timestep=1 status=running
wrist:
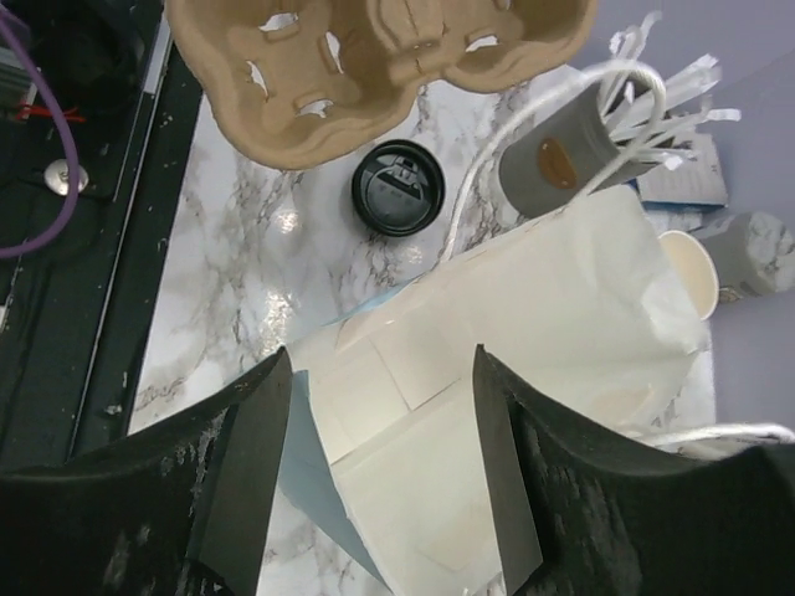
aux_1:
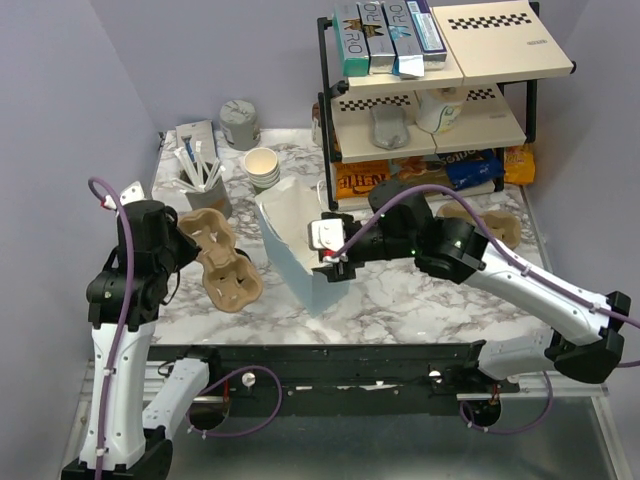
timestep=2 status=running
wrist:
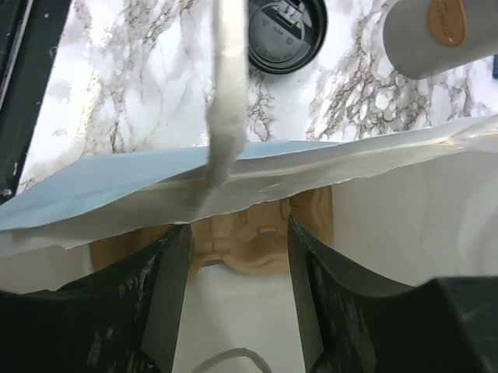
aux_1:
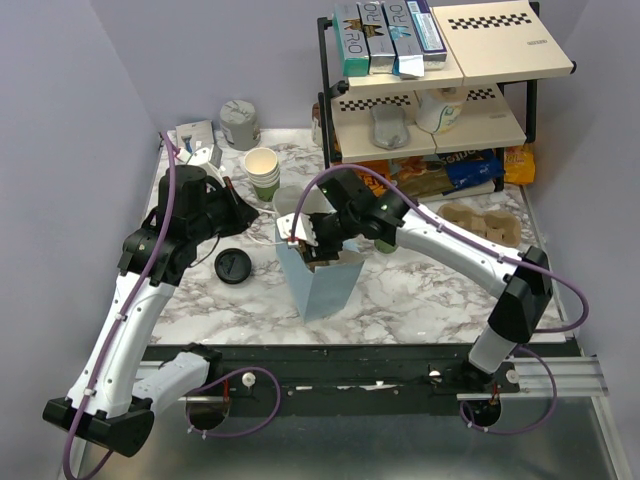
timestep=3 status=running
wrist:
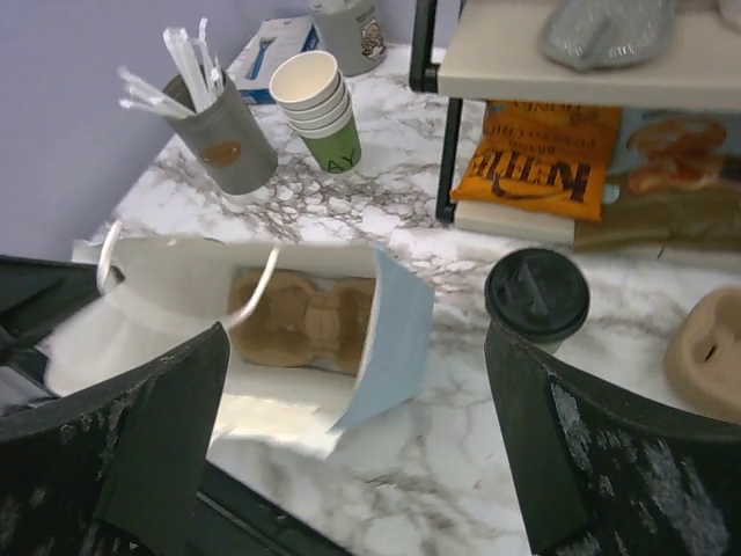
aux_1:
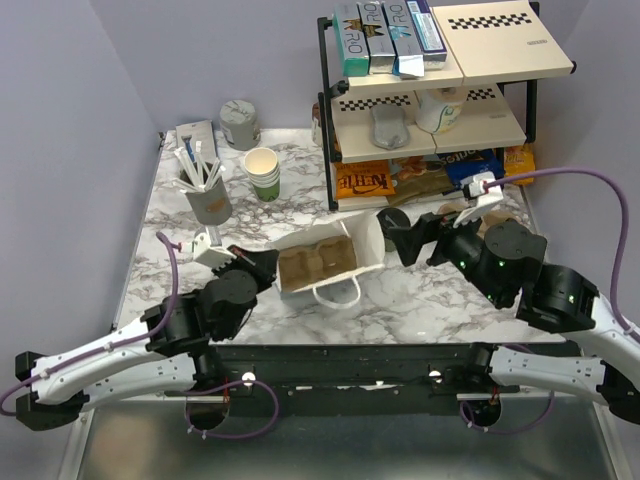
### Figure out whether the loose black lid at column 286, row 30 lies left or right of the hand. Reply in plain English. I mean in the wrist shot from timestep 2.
I'd say right.

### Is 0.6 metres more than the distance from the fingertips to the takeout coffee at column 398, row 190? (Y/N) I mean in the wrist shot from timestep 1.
Y.

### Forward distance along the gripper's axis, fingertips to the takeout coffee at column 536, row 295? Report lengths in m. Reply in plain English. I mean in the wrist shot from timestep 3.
Roughly 0.160 metres.

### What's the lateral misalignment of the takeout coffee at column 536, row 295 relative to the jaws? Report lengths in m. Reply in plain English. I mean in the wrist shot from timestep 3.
Approximately 0.148 metres right.

